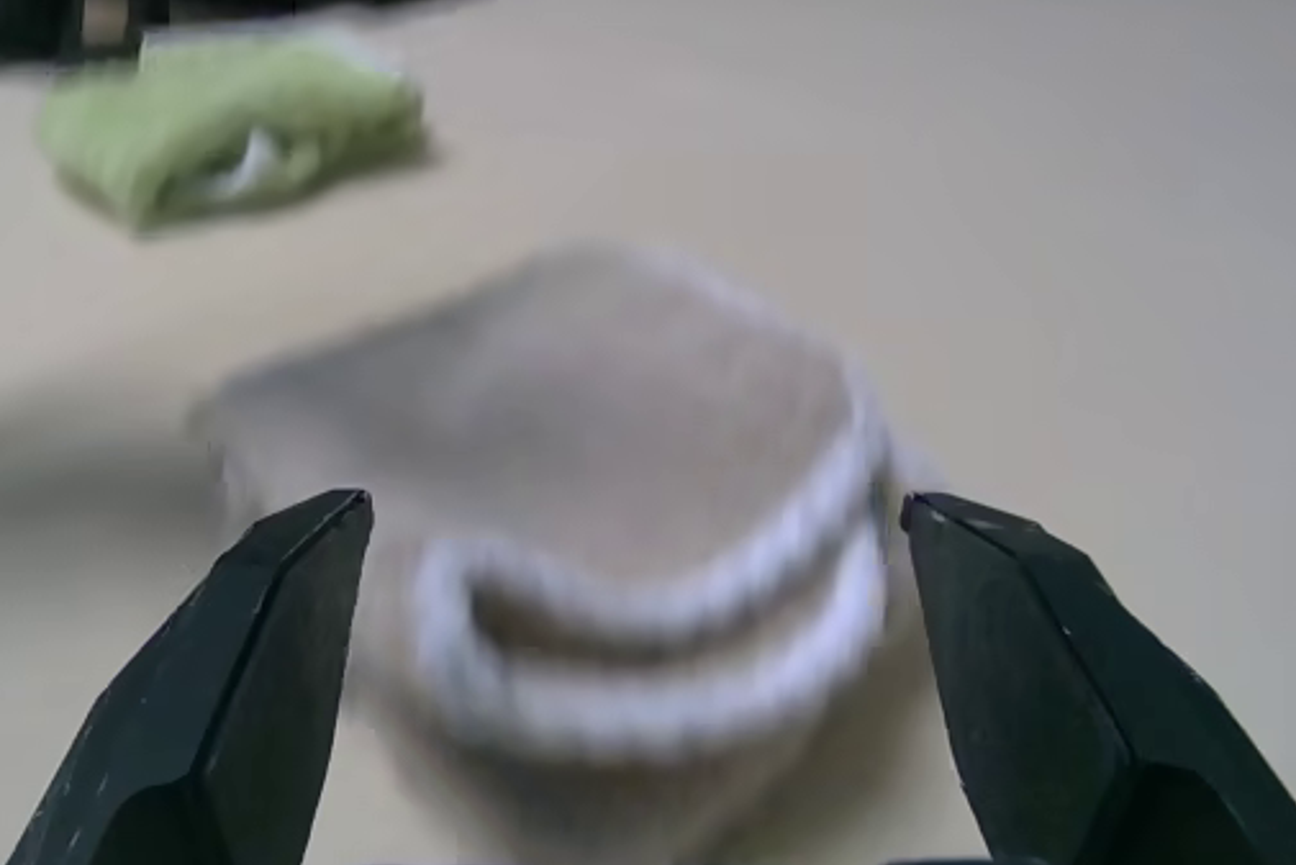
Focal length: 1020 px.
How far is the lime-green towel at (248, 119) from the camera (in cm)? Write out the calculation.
Real size ≈ 17.3 cm
Edges: (50, 156), (416, 89)
Size in pixels = √((416 − 50)² + (156 − 89)²) = 372 px
Depth = focal length × real size / size in pixels = 1020 × 17.3 / 372 = 47.4 cm
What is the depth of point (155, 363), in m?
0.361
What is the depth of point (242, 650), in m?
0.087
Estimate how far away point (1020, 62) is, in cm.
65.9
